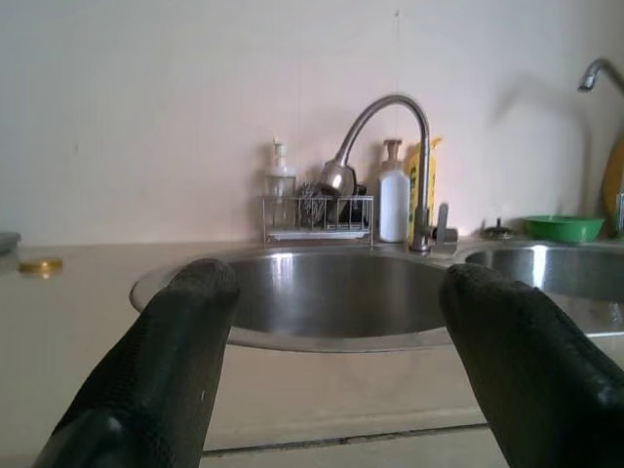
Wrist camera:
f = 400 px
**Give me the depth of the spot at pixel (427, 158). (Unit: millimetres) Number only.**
661

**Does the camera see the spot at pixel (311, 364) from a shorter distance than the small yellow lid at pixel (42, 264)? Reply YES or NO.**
YES.

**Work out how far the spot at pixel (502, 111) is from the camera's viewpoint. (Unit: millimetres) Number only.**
805

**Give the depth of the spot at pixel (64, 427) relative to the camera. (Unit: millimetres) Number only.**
57

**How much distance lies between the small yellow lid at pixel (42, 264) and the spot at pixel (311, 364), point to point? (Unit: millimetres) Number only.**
441

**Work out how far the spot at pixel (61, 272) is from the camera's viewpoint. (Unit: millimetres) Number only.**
514

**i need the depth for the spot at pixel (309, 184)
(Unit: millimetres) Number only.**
685

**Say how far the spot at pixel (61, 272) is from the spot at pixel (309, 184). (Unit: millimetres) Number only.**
389

